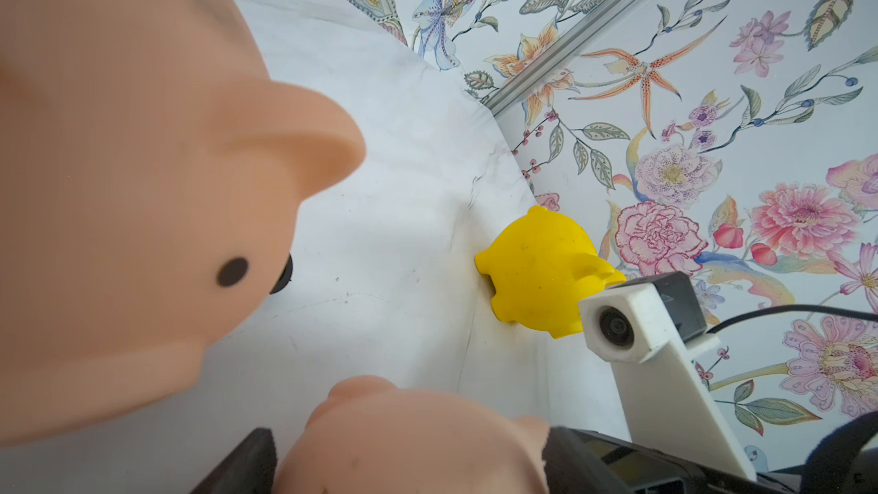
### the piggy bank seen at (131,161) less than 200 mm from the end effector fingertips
Yes.

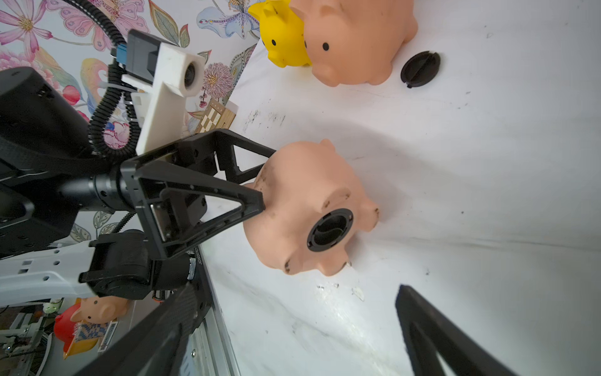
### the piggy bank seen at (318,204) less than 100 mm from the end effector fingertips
Yes.

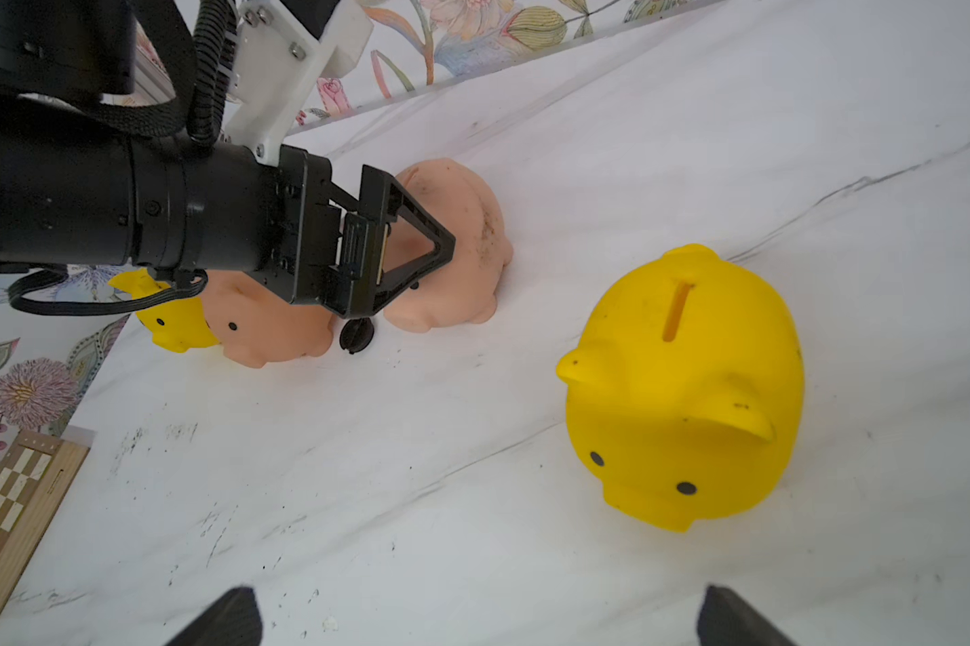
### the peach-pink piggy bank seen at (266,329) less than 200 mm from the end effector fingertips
No.

